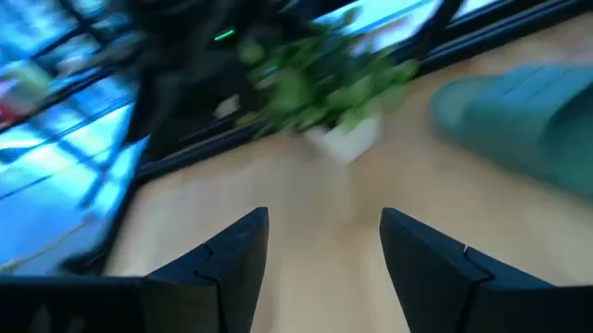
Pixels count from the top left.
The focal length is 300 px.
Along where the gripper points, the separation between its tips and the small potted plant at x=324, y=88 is 0.193 m.
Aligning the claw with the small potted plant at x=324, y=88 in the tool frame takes 0.013 m right and 0.031 m up.
